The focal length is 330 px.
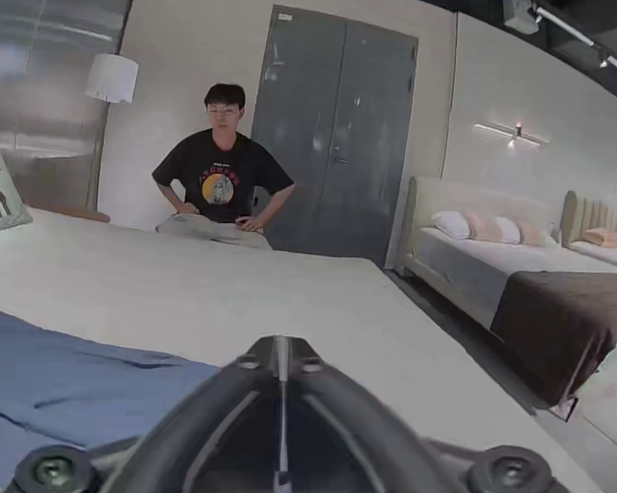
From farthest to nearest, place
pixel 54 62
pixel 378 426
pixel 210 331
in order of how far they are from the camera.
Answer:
pixel 54 62
pixel 210 331
pixel 378 426

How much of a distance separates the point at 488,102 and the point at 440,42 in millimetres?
819

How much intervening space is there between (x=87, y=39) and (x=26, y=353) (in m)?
2.534

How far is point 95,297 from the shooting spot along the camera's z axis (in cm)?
64.9

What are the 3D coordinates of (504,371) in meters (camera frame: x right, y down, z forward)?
(1.048, 0.705, 1.503)

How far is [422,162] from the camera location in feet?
9.820

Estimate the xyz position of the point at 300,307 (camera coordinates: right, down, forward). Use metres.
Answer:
(-0.020, 0.162, 0.863)

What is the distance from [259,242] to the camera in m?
1.568

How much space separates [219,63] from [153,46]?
649mm

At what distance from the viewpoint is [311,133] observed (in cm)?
276.2

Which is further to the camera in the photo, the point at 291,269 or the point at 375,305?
the point at 291,269

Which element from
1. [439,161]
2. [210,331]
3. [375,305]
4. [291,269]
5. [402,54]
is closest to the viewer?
[210,331]

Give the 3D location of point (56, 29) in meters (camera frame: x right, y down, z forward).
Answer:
(-1.655, -1.353, 1.358)

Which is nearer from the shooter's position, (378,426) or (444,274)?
(378,426)

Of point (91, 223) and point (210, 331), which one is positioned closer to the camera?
point (210, 331)

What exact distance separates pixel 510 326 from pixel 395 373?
4.283 feet

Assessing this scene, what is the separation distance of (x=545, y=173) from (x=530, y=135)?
1.743 feet

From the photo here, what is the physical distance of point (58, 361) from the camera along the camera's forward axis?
41.3cm

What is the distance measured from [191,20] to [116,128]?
1199mm

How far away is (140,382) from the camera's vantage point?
1.424 ft

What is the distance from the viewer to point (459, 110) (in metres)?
2.877

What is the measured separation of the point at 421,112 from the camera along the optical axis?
9.389ft

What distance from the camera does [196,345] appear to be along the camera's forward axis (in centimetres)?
59.4
